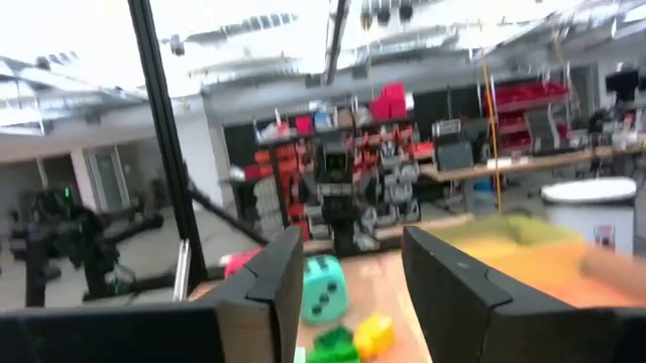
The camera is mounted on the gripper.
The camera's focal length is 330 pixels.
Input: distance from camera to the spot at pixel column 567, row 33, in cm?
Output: Approximately 428.9 centimetres
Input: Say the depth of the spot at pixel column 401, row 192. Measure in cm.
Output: Approximately 234.1 centimetres
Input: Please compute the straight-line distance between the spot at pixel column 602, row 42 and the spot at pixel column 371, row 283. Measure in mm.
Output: Approximately 5494 millimetres
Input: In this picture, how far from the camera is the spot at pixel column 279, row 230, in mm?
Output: Approximately 2892 millimetres
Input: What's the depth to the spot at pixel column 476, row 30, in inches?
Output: Approximately 172.4 inches
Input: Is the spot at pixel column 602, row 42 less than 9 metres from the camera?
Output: Yes
